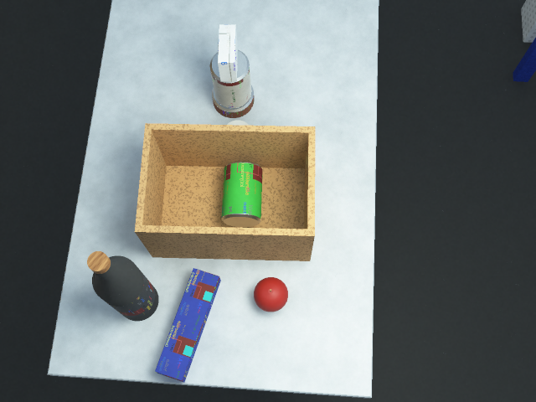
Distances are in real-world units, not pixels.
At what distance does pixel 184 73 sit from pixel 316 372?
66.5 centimetres

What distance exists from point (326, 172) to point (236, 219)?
215 mm

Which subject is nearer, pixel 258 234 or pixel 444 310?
pixel 258 234

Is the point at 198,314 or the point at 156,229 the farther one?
the point at 198,314

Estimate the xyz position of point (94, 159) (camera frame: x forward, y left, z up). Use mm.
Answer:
(1348, 349, 83)

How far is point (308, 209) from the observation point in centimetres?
112.7

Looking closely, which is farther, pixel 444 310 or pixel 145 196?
pixel 444 310

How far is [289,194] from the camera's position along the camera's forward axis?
1.314m

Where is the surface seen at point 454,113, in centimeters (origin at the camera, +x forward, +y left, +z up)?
(222.4, -61.7, 29.0)

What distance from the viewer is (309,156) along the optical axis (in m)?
1.159

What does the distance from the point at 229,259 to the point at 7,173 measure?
1204 millimetres

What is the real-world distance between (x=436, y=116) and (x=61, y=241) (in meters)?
1.276

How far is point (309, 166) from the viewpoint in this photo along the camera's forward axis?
3.783ft

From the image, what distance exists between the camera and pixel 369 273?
4.143 feet

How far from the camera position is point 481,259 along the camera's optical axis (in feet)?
6.757

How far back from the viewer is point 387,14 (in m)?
2.354

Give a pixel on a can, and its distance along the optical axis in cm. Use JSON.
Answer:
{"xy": [242, 194], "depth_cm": 123.7}

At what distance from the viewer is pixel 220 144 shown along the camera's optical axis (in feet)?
4.044
